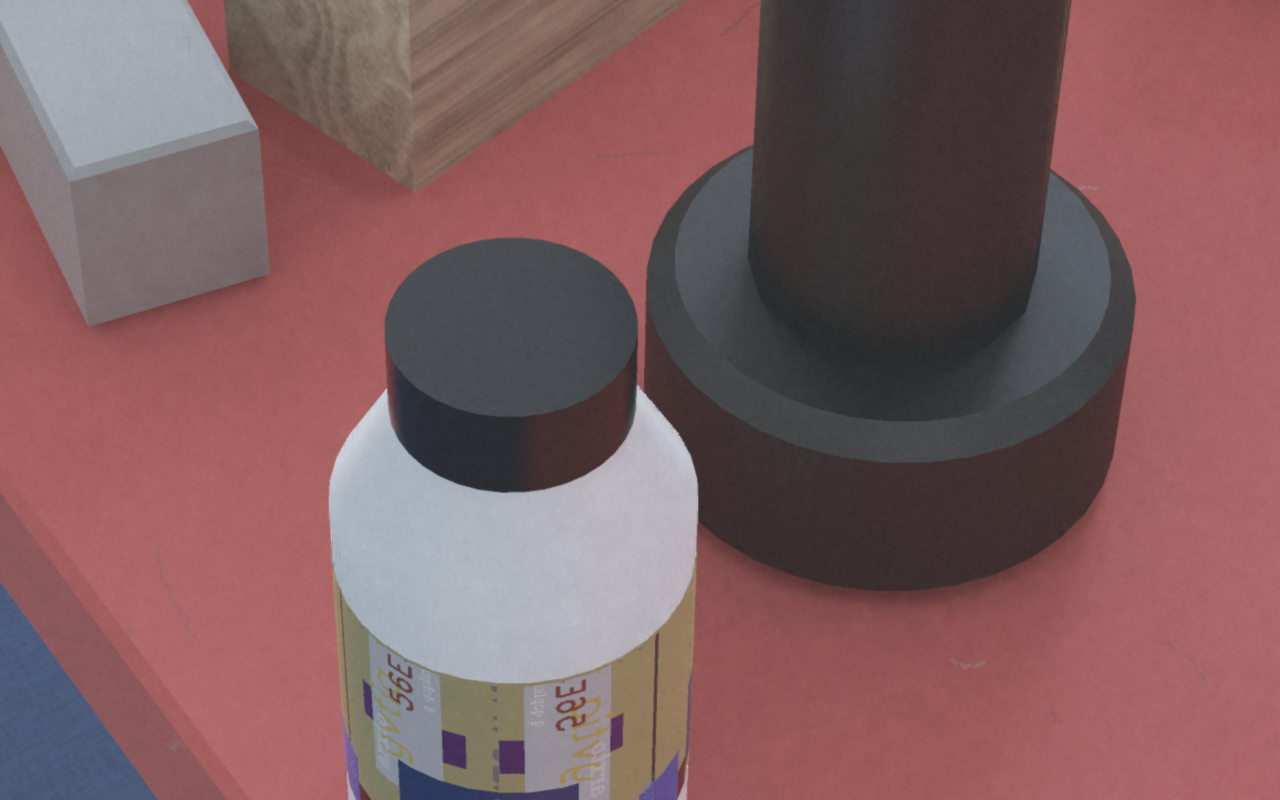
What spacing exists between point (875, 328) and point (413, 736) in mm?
95

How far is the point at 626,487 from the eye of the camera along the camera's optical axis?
44.4 centimetres

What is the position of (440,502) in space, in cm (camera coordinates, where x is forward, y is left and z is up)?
(44.0, 2.4, -1.2)

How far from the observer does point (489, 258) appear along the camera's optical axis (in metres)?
0.45

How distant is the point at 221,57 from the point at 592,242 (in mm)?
76

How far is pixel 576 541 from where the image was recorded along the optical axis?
0.44 m

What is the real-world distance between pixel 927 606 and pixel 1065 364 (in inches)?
1.65

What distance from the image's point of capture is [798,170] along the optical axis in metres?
0.50

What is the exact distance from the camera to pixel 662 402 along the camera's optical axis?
53.4cm

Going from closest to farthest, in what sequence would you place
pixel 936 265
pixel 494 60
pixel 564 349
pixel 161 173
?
pixel 564 349
pixel 936 265
pixel 161 173
pixel 494 60

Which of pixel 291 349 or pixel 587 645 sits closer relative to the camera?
pixel 587 645

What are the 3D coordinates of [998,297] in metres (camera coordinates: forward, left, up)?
(0.515, -0.050, 0.014)

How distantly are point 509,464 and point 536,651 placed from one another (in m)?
0.03

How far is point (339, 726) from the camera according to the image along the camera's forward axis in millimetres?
517

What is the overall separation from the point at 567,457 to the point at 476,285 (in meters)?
0.02

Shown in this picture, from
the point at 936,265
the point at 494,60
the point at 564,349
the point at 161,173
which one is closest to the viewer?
the point at 564,349

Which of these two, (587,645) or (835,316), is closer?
(587,645)

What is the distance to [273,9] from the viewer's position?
592mm

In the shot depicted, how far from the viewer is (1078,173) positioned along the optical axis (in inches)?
23.53

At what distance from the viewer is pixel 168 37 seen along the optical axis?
56.7cm

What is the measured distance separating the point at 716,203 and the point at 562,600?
0.371ft

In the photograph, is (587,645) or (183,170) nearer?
(587,645)

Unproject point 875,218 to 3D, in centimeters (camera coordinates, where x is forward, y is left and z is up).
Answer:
(49.8, -3.2, 2.4)
